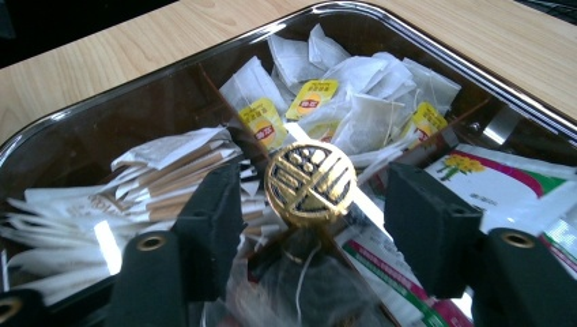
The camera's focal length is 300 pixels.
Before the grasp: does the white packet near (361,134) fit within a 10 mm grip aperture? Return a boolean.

false

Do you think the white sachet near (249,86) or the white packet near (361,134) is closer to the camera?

white packet

